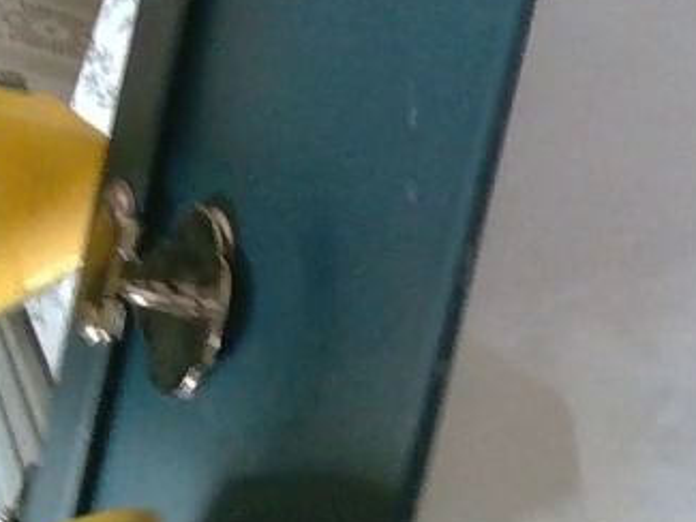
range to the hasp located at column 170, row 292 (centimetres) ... 9.7
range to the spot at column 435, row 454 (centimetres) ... 7.3
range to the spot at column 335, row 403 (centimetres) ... 7.8
